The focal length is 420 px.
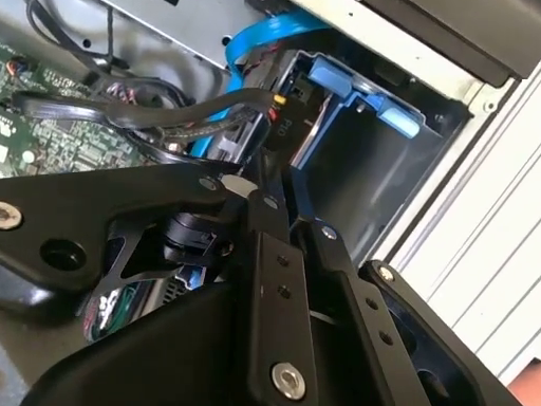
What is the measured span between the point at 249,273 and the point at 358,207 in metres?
0.140

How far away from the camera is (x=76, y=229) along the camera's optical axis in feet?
0.248

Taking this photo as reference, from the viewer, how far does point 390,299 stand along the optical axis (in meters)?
0.112

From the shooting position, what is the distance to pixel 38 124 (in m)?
0.294

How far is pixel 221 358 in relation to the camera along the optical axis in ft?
0.240

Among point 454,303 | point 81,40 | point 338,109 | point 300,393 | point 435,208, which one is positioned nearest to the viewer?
point 300,393

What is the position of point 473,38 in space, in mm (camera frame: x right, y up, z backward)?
(69, 56, -142)

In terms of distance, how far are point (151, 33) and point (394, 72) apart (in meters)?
0.199

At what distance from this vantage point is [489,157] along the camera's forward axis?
32.9 centimetres

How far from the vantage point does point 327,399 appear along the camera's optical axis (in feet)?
0.246

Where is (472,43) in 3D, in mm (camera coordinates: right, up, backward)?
(69, 54, -143)

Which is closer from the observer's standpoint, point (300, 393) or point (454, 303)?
point (300, 393)

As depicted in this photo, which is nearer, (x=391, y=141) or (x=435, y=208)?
(x=391, y=141)

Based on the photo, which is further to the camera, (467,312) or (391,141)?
(467,312)

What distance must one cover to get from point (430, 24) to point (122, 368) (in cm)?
13.9

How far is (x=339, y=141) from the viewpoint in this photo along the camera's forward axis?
269 mm

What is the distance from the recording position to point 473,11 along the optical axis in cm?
14.0

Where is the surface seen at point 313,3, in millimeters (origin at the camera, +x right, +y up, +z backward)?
(14, 66, -137)

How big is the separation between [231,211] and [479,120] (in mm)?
100

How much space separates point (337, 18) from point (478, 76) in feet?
0.179

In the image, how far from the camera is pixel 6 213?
7.0 cm

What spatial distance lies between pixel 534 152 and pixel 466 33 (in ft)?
0.768

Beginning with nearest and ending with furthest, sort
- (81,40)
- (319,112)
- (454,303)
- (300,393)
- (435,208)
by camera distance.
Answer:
1. (300,393)
2. (319,112)
3. (81,40)
4. (435,208)
5. (454,303)
